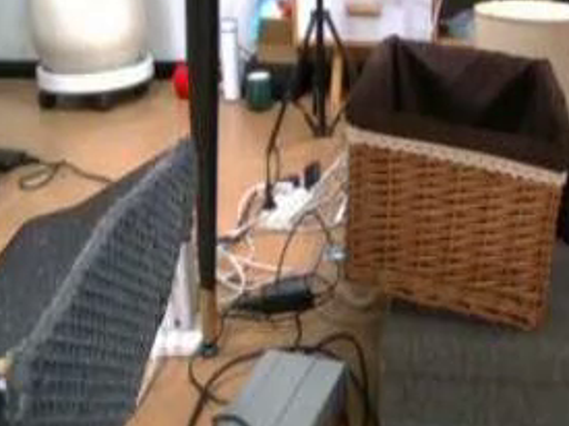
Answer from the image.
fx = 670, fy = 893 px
Of the wicker basket at column 460, row 201 and point column 30, row 170, the more distant from the viewpoint is point column 30, row 170.
Compared with point column 27, row 298, point column 214, row 211 is farther from the lens by 1.00 meters.
Comparing how far point column 476, row 379 and point column 81, row 65 are from the camera, the farther is point column 81, row 65.
Measured from the camera, point column 21, row 195 is 1.82 meters away.
